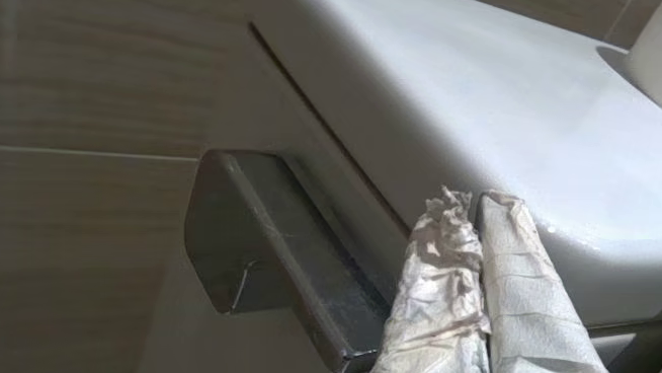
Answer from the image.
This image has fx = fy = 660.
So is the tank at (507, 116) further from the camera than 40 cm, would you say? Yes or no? no
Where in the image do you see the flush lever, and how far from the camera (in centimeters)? (275, 257), 18.6 cm
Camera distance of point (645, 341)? 19.2 cm
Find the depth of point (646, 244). 17.0 cm
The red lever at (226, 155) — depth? not in this picture
